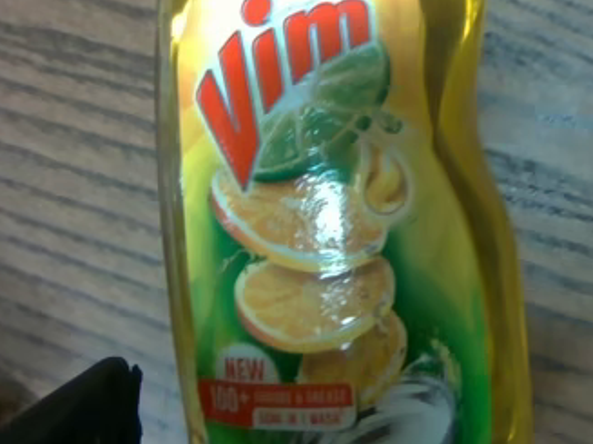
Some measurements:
How far above or below the gripper's pointing line is the bottle in the wrist camera image? (in millimetres) Tell me briefly.
Answer: Looks like 22 mm up.
How far do I shift left or right to line up with the bottle? (in millimetres) Tell me briefly.
Answer: Roughly 6 mm left for the bottle.
